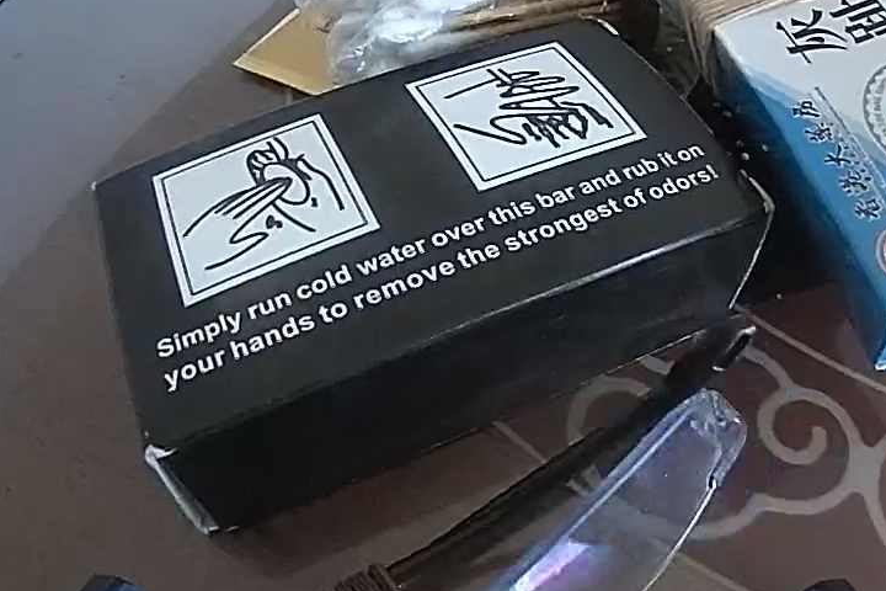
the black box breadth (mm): 63
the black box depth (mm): 107
